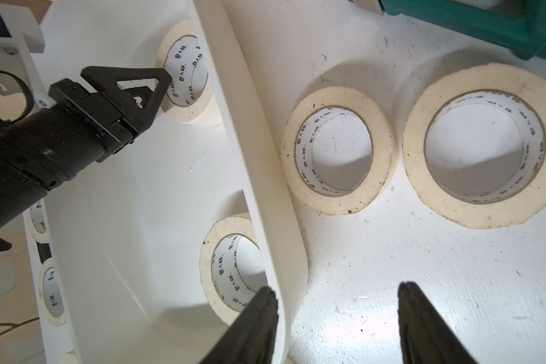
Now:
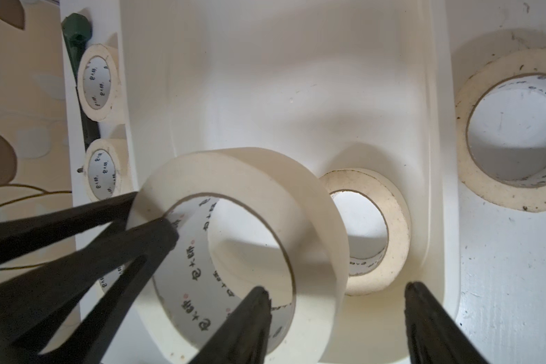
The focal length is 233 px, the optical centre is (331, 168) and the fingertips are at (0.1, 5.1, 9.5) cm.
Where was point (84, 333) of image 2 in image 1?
out of view
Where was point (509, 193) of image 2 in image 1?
[336, 203]
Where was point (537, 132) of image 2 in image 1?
[360, 145]
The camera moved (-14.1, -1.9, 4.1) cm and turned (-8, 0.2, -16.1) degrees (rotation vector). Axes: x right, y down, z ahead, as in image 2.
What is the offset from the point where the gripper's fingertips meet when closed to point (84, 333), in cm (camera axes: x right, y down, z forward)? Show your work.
Same point in image 1: out of view, so can't triangulate
Depth ≈ 9.9 cm
Right of the camera ≈ -10.5 cm
Down from the camera ≈ 6.5 cm
Offset = (right, down, depth) - fingertips = (-10.5, 6.5, 9.9) - (0.1, 5.1, 9.5) = (-10.6, 1.4, 0.4) cm
Would the fingertips close on that exact spot? no
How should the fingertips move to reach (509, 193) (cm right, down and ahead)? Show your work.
Same point in image 1: (336, 203)
Lens distortion: small
Corrected for the turn = (336, 203) rotated by (8, -0.2, 16.1) degrees = (330, 171)
Disparity in x = 330 - 509 = -179 px
Pixels from centre = 330 - 331 = -1 px
Depth = (focal length · move right - pixels from centre · move ahead) / disparity = (233 · (-14.1) - (-1) · 4.1) / (-179) = (-3285.3 - (-4.1)) / (-179) = -3281.2 / (-179) = 18.3 cm
Right of the camera = (x - centre x) · depth / focal length = (509 - 331) · 18.3 / 233 = 14.0 cm
Down from the camera = (y - centre y) · depth / focal length = (193 - 168) · 18.3 / 233 = 2.0 cm
Offset = (right, down, depth) - fingertips = (14.0, 2.0, 18.3) - (0.1, 5.1, 9.5) = (13.9, -3.1, 8.8) cm
Would the fingertips close on that exact spot? no
